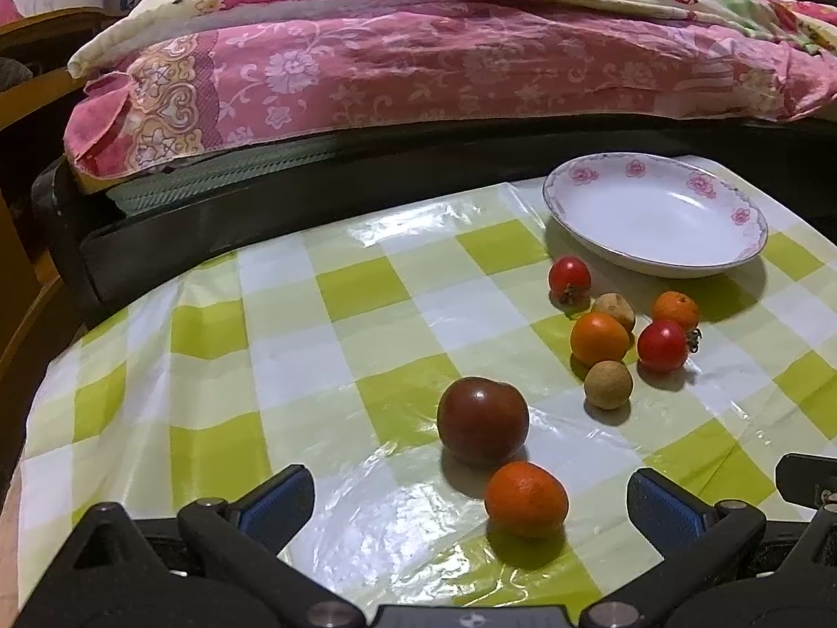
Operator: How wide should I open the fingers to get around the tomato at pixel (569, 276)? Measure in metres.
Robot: 0.029 m
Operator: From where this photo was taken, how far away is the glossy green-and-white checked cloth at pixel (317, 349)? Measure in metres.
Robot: 0.285 m
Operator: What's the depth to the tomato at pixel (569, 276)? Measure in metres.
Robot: 0.303 m
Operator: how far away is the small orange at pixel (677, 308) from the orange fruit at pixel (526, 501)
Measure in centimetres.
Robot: 16.3 cm
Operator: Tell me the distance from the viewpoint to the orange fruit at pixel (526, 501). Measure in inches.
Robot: 7.2 in
